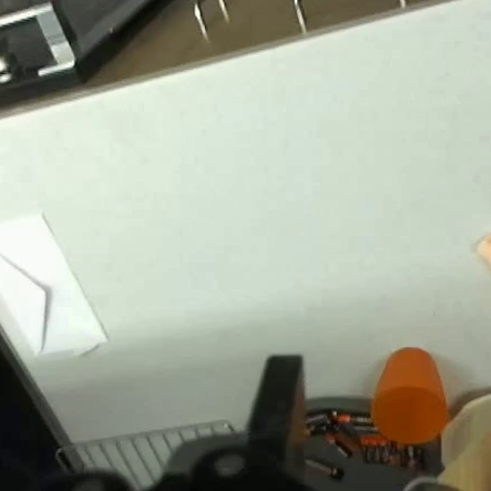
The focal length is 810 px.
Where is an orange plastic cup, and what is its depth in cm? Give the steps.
Location: (408, 400)
Edges: (410, 348), (410, 443)
Apparent size = 443 − 348 = 95 px
Real size ≈ 9.9 cm
Distance = focal length × real size ÷ apparent size = 810 × 9.9 ÷ 95 = 84.4 cm
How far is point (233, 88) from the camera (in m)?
0.736
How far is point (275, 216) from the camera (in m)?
0.805
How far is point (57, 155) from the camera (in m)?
0.788
